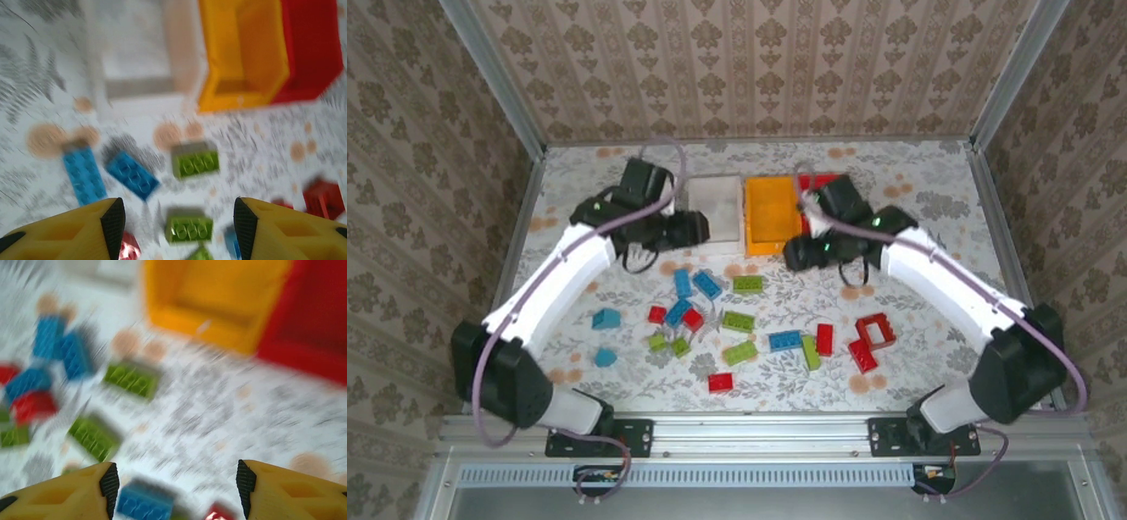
To bring the fingertips to the green brick at pixel 189,228, the gripper must move 0.017 m to the right, 0.171 m down and 0.129 m forward.
